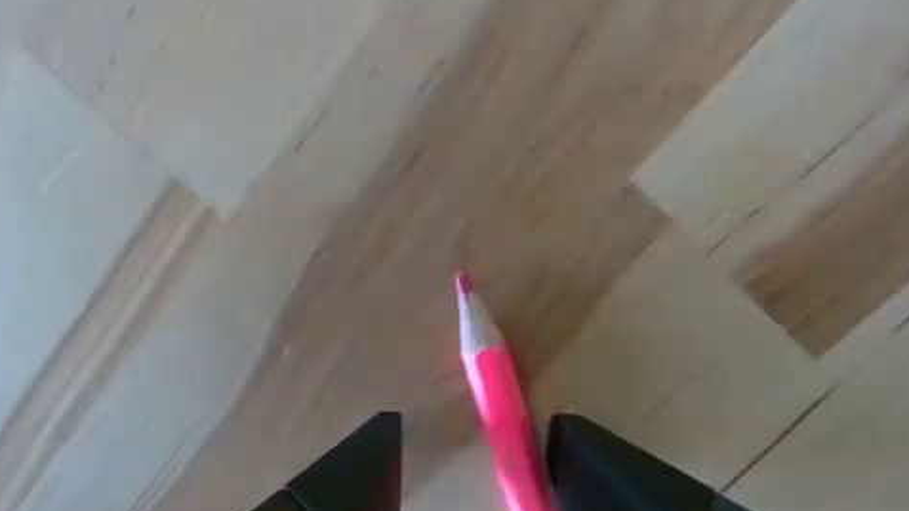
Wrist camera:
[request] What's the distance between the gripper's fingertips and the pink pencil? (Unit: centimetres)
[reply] 0.8
